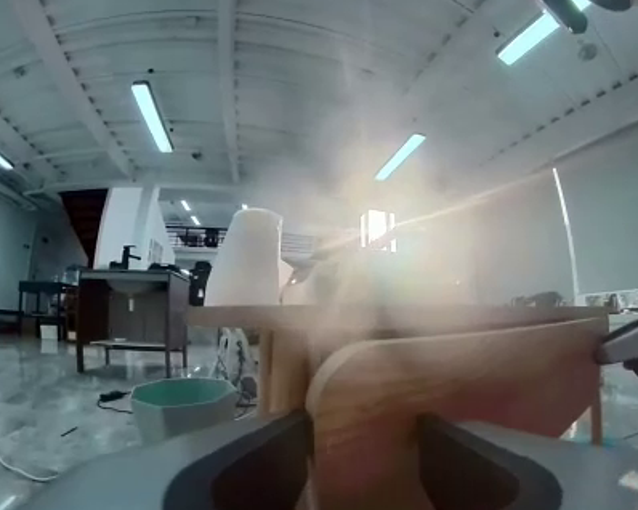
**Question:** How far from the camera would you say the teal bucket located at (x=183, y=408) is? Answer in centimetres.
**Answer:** About 36.3 centimetres.

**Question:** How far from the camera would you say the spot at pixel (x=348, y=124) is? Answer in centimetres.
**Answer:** About 310.4 centimetres.

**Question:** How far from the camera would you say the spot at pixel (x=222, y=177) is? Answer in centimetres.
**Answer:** About 423.5 centimetres.

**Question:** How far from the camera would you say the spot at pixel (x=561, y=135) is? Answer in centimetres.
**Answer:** About 218.7 centimetres.

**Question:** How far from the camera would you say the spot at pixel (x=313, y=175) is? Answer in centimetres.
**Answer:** About 437.8 centimetres.

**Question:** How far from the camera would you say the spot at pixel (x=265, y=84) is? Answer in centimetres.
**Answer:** About 253.5 centimetres.

